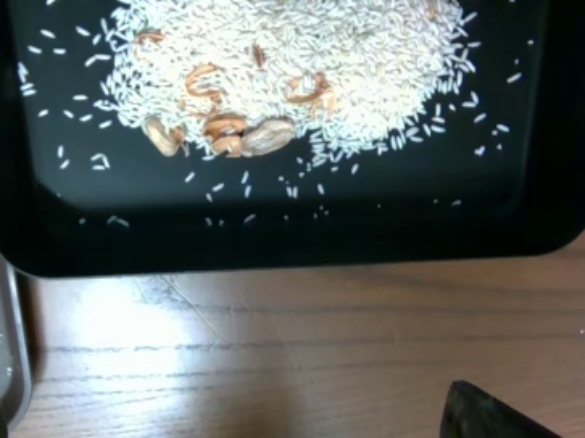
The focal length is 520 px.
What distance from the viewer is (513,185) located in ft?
0.95

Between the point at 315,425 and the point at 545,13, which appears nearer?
the point at 545,13

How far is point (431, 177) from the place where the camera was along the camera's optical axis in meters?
0.28

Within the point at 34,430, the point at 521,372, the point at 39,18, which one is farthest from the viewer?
the point at 521,372

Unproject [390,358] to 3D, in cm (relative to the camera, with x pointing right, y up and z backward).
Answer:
(5.5, -8.0, -30.9)

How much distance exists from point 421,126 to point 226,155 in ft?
0.32

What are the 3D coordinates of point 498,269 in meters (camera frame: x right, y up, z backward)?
(0.110, -0.028, -0.303)

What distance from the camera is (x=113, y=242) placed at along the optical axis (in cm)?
25.8

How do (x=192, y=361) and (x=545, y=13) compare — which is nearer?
(x=545, y=13)

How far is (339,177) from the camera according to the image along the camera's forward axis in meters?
0.27

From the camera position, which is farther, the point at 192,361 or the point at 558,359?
the point at 558,359

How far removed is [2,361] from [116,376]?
0.212 ft

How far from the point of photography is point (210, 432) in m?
0.30

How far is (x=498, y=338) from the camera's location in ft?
1.04

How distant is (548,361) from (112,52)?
0.30m

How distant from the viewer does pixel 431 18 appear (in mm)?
257

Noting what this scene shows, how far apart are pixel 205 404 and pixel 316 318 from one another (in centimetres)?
8.4

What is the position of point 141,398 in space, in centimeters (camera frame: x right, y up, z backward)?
(-8.8, -10.5, -29.2)

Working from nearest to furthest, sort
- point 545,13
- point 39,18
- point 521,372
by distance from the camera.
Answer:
point 39,18, point 545,13, point 521,372

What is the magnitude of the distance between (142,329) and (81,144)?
10.6 centimetres

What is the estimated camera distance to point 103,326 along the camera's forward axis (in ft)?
0.91

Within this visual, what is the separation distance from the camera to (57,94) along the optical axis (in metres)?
0.24
